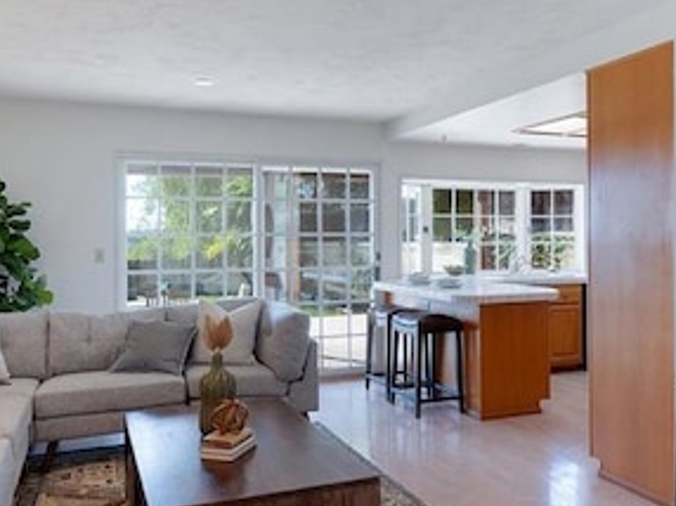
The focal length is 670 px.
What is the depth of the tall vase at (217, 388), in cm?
277.5
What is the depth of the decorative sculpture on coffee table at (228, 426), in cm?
264.5
